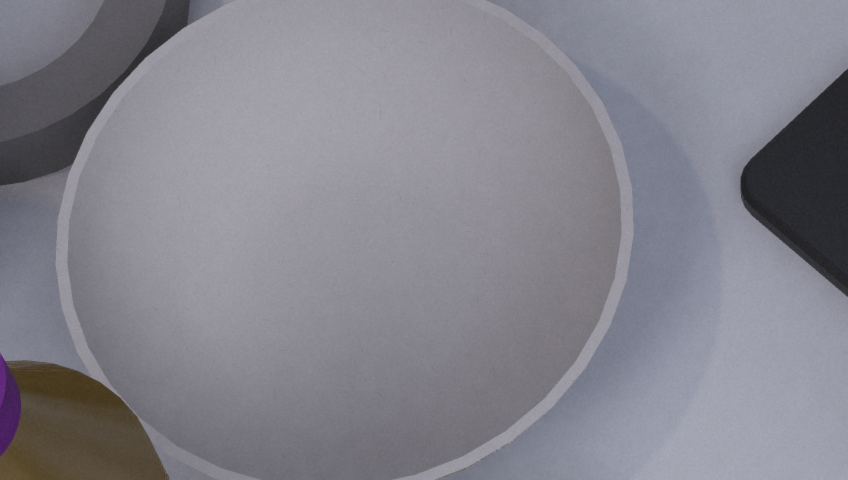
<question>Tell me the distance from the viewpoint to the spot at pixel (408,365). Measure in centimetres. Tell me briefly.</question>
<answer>About 84.1 cm from the camera.</answer>
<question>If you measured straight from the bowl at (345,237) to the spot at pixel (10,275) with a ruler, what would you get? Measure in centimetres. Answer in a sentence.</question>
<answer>My estimate is 9.1 cm.</answer>
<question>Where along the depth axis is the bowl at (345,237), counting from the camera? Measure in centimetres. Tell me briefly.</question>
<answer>About 85.9 cm.</answer>
